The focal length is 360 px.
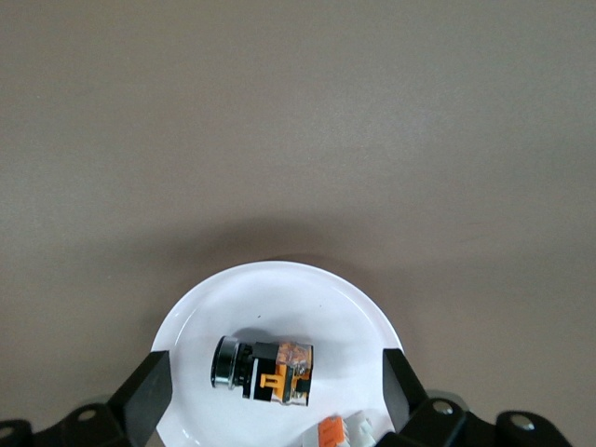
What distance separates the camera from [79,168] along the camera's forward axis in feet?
0.85

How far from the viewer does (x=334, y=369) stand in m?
0.27

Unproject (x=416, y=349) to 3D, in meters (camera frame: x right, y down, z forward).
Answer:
(0.087, 0.093, 0.266)

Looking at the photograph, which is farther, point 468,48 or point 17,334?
point 17,334

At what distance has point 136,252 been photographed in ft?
0.87

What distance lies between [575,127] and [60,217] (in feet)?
1.22

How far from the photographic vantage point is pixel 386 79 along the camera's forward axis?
246mm

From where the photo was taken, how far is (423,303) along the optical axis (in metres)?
0.26

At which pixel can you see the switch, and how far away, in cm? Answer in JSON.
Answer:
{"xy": [262, 371], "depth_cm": 23.4}

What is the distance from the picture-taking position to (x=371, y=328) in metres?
0.26

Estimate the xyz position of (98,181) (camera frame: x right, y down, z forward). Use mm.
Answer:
(-146, -32, 259)

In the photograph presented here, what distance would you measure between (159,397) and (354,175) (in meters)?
0.18

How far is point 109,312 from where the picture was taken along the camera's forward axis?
0.885 feet

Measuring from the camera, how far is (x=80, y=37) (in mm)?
248

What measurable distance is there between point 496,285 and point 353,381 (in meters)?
0.13

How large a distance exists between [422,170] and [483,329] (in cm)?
12.5

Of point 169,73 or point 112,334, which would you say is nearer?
point 169,73
